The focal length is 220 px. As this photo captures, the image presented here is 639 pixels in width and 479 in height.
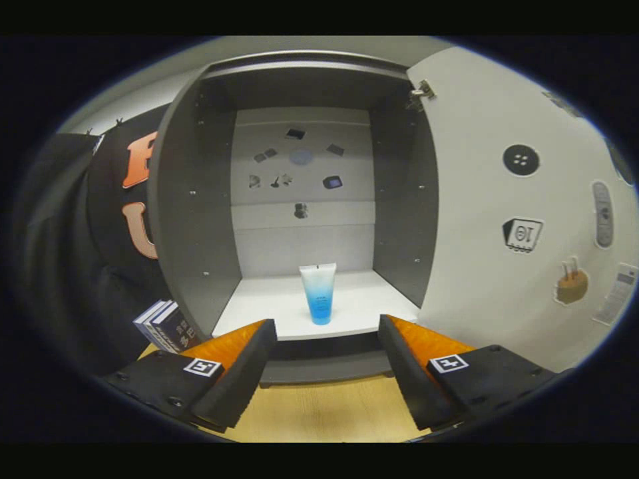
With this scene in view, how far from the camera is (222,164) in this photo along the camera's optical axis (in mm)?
435

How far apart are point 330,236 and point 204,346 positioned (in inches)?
18.92

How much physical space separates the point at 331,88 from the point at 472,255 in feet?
1.619

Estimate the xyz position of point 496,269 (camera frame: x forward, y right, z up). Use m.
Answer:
(0.169, 0.183, -0.034)

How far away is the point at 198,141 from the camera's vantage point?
0.303 m

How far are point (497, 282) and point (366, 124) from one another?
0.548 meters

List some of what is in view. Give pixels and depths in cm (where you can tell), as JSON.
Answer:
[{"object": "grey cabinet", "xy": [192, 220], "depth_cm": 30.0}, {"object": "white cabinet door", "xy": [482, 220], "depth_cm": 18.9}, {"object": "pale wooden bench", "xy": [322, 412]}]

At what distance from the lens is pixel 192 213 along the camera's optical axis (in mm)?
300

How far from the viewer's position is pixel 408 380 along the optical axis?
75 millimetres

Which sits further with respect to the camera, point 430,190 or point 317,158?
point 317,158

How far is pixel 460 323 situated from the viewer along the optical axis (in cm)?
22.0

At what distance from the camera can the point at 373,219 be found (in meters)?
0.565

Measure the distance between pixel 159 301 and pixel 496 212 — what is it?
0.818 meters

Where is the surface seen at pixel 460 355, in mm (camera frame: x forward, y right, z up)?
(70, 64, -60)

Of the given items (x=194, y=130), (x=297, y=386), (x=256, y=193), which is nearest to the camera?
(x=194, y=130)

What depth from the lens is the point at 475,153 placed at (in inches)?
7.06

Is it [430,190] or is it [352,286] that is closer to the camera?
[430,190]

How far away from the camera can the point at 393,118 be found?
0.375 m
